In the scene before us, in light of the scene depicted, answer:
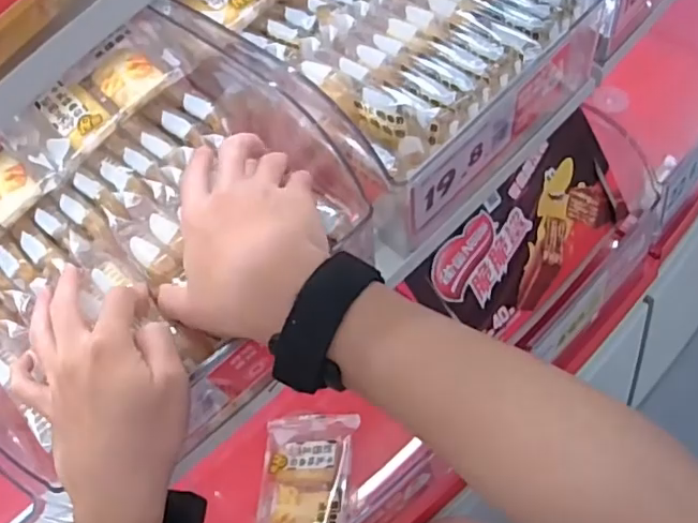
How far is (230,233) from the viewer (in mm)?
328

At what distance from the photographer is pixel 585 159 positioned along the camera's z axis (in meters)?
0.544

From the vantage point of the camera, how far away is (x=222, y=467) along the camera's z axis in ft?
2.500

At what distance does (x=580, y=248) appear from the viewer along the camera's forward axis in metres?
0.569

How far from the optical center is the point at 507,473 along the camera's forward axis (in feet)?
0.814

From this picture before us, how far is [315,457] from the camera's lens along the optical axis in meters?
0.563

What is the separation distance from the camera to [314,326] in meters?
0.277

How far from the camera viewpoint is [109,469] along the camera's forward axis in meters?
0.291
